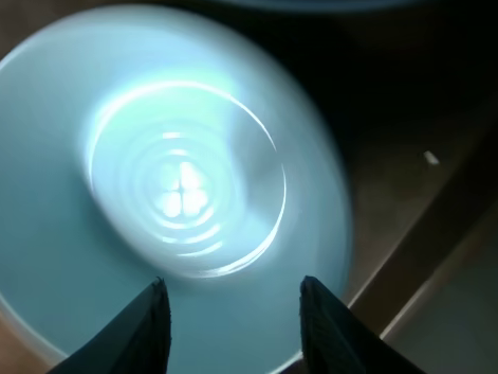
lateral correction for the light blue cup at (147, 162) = left
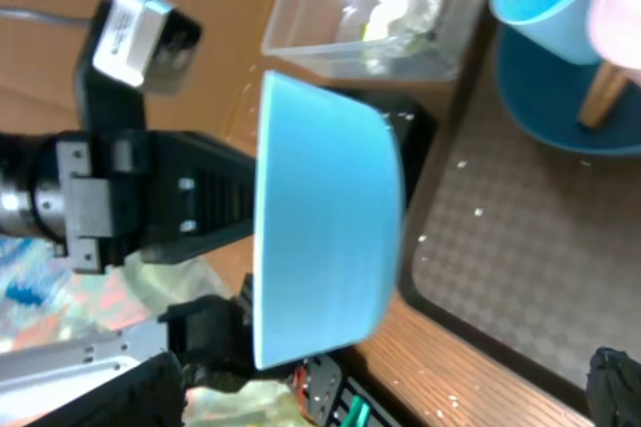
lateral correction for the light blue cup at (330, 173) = left
